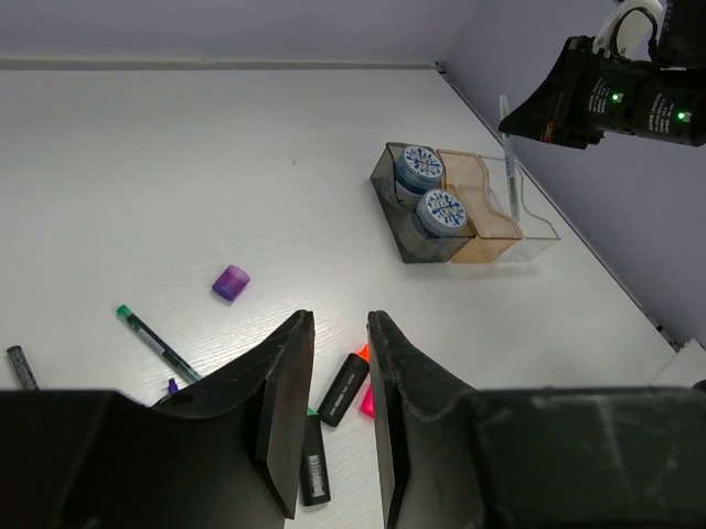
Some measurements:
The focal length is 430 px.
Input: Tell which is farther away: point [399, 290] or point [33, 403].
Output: point [399, 290]
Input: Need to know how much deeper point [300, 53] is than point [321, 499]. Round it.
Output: approx. 36 cm
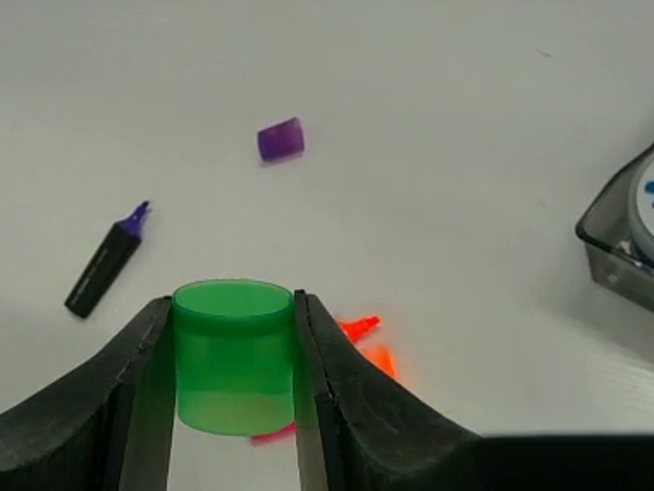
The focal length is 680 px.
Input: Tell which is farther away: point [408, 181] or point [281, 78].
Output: point [281, 78]
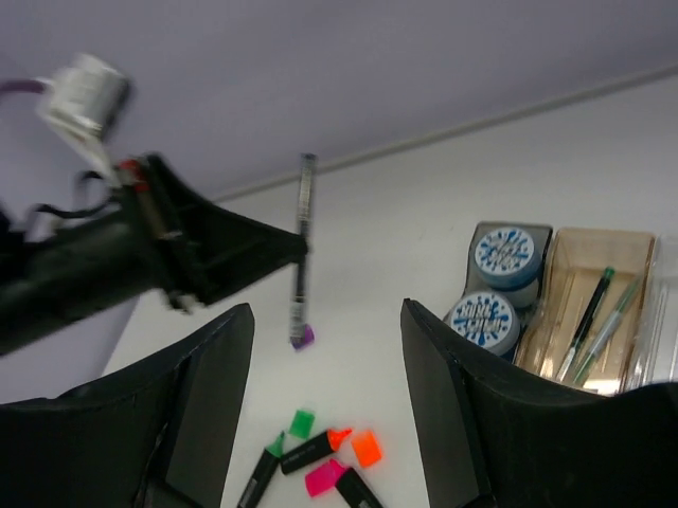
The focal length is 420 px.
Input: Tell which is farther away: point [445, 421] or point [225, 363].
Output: point [225, 363]
